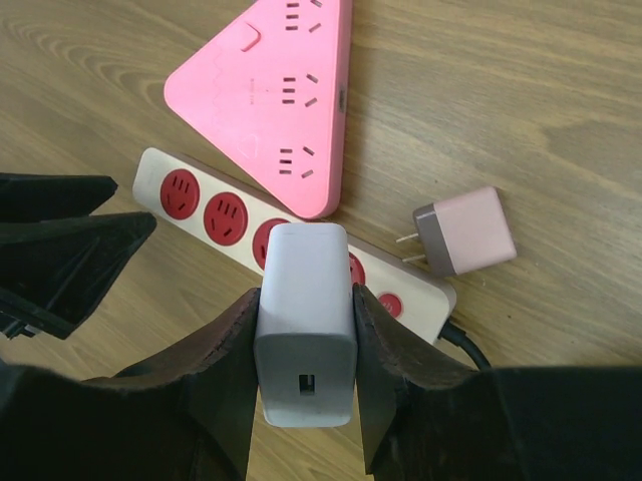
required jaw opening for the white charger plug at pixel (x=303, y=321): 1.1 inches.
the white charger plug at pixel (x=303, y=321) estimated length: 2.9 inches.
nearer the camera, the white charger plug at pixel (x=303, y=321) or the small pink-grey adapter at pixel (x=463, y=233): The white charger plug.
